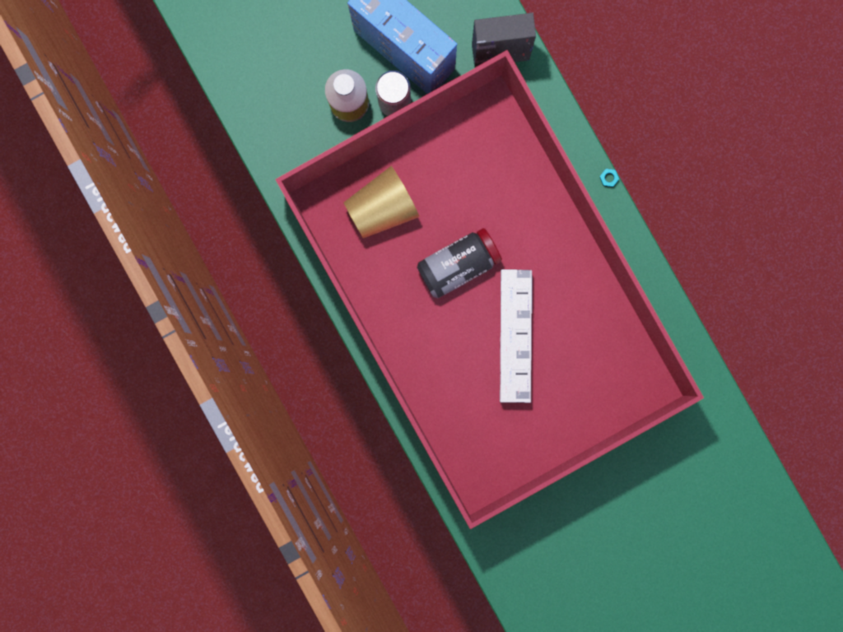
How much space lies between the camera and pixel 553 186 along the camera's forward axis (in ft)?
9.315

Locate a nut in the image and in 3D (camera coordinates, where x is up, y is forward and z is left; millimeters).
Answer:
(611, 172), at (228, 2829, -302)

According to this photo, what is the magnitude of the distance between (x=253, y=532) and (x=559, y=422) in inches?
36.55

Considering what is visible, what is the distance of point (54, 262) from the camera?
11.646 ft

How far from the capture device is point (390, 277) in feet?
9.302

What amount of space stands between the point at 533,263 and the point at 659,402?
29.8 cm

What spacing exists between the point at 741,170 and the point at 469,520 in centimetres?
121.4

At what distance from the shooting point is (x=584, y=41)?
355.9cm

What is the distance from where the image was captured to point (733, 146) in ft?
11.642

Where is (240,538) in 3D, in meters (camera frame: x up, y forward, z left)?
(-0.441, 3.525, 0.358)

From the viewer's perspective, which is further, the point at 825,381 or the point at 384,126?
the point at 825,381

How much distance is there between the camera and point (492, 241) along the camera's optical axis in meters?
2.775

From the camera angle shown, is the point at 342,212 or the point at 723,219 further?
the point at 723,219

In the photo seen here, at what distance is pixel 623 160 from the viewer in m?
3.549

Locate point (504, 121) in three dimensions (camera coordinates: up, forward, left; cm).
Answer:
(31.1, 284.4, -13.2)

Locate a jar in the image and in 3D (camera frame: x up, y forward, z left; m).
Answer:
(458, 262), at (0.083, 2.770, -0.058)

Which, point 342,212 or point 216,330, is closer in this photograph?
point 342,212

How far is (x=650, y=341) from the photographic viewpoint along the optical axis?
282.8 centimetres

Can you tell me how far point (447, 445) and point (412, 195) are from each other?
0.402 m
